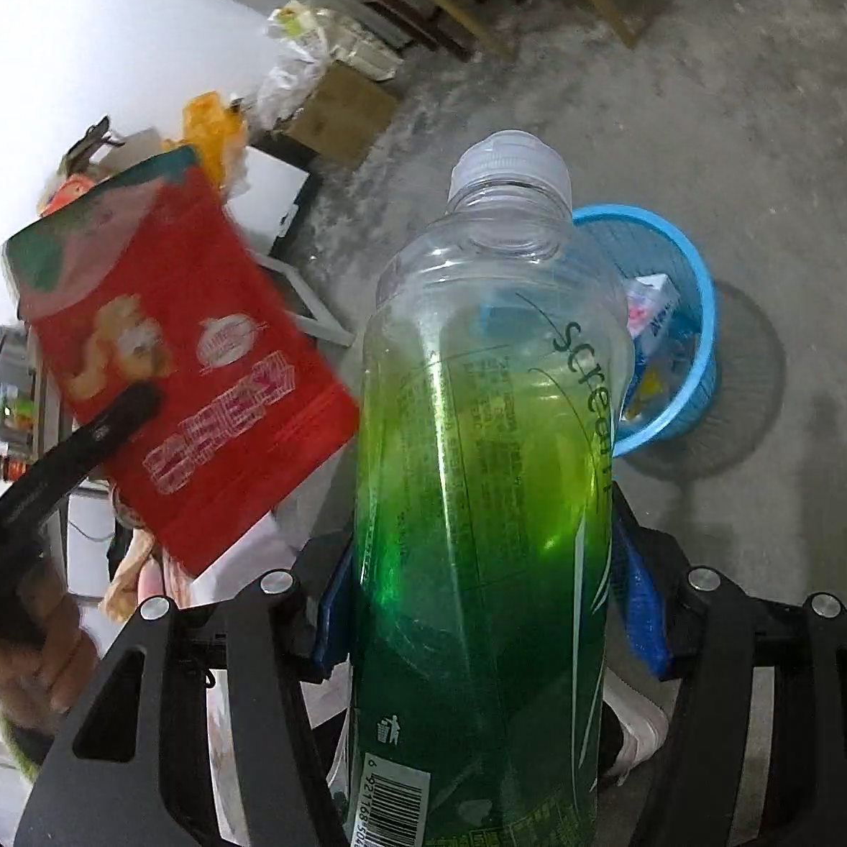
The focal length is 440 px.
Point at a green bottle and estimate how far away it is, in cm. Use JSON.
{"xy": [485, 459], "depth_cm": 8.4}
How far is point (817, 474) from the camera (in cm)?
38.7
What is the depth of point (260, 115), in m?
1.20
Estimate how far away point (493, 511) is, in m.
0.08
